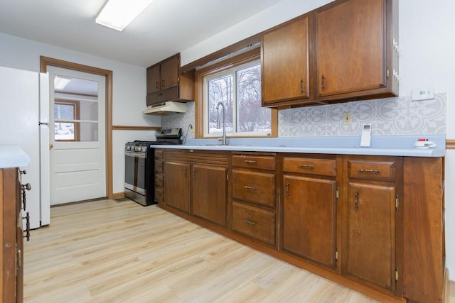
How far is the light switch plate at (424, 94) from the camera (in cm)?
172.0
